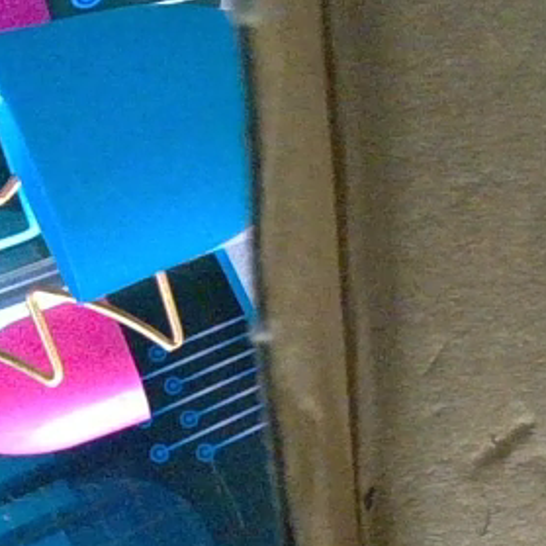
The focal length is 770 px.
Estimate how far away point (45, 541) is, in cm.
68.1
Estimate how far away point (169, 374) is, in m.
0.758
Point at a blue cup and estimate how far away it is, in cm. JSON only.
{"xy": [120, 104], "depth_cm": 20.4}
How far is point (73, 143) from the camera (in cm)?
19.7
